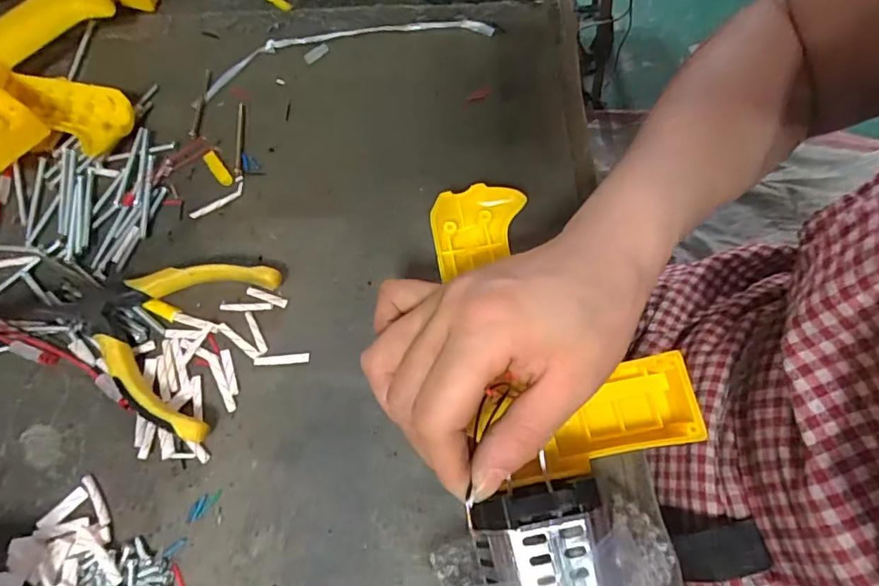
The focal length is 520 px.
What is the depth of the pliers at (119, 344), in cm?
29.0
